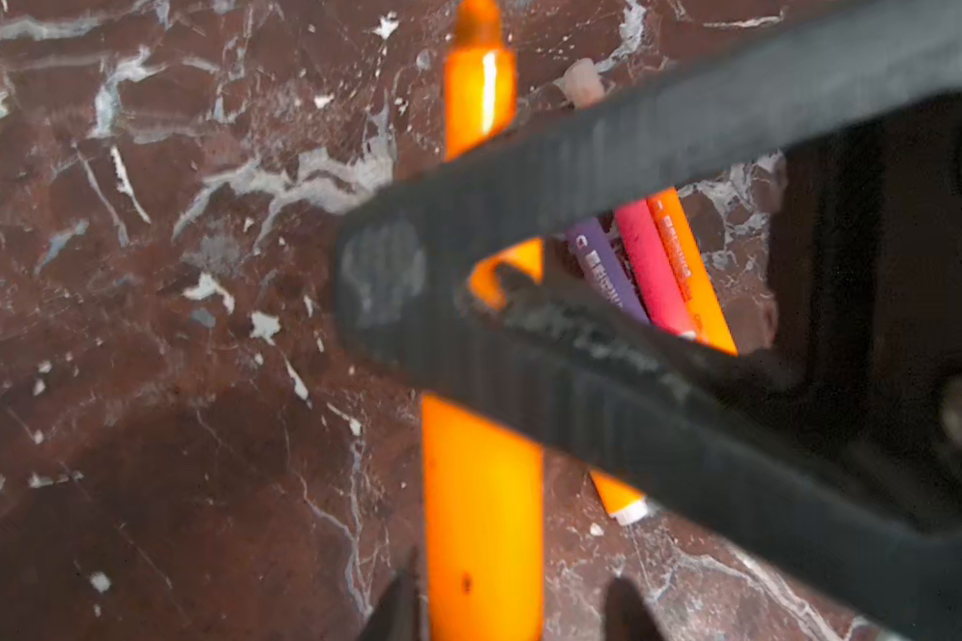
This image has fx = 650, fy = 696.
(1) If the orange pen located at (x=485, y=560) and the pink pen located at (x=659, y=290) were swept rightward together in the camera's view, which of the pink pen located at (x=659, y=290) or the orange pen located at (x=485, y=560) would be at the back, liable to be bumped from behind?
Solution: the orange pen
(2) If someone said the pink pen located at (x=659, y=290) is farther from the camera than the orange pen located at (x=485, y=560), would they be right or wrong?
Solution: right
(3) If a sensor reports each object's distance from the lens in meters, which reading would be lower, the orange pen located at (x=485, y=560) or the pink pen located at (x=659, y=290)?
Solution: the orange pen
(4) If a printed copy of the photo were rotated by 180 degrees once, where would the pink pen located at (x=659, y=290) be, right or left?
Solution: left
